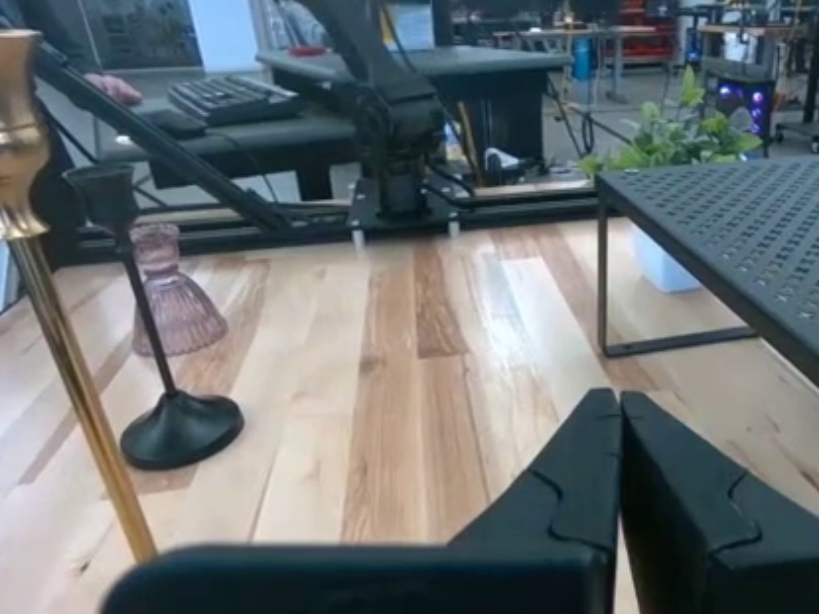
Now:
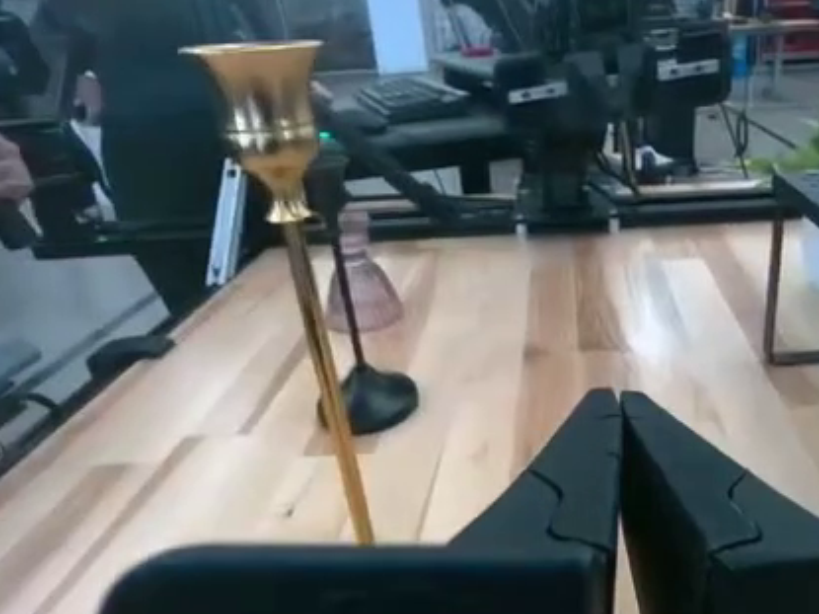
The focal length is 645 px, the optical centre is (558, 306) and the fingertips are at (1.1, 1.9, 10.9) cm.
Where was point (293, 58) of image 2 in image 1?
out of view
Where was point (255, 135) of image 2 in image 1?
out of view
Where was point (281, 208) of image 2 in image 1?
[5, 223]
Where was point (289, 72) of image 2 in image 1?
out of view
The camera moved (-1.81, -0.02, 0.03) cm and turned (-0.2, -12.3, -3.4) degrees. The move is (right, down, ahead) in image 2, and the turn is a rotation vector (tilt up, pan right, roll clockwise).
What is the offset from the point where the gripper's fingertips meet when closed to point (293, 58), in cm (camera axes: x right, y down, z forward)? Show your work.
Match in image 1: out of view, so can't triangulate
Depth by eye ≈ 15.1 cm
Right of the camera = (x - centre x) × depth / focal length = (293 - 558) × 15.1 / 645 = -6.2 cm
Down from the camera = (y - centre y) × depth / focal length = (58 - 306) × 15.1 / 645 = -5.8 cm
From the fingertips = (right, down, depth) - fingertips = (-6.2, -5.8, 15.1) - (1.1, 1.9, 10.9) = (-7.3, -7.7, 4.2) cm
Would the fingertips close on that exact spot? no
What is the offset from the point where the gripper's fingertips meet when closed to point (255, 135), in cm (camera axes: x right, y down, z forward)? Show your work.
Match in image 1: out of view, so can't triangulate
Depth by eye ≈ 15.3 cm
Right of the camera = (x - centre x) × depth / focal length = (255 - 558) × 15.3 / 645 = -7.2 cm
Down from the camera = (y - centre y) × depth / focal length = (135 - 306) × 15.3 / 645 = -4.1 cm
From the fingertips = (right, down, depth) - fingertips = (-7.2, -4.1, 15.3) - (1.1, 1.9, 10.9) = (-8.3, -6.0, 4.4) cm
Would the fingertips close on that exact spot? no
